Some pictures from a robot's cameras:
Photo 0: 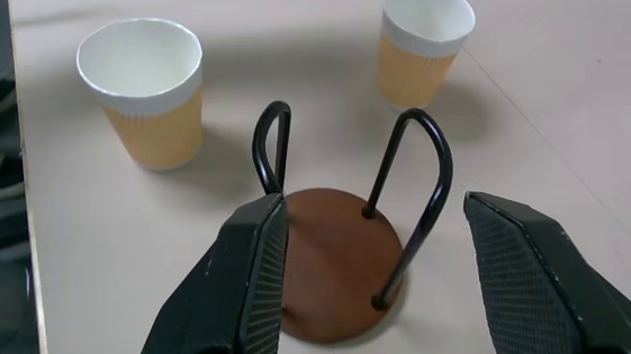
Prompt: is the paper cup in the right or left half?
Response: Left.

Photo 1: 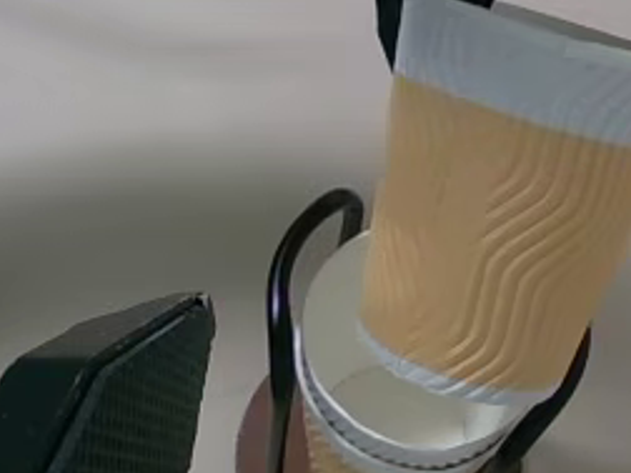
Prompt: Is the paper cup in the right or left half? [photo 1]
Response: Right.

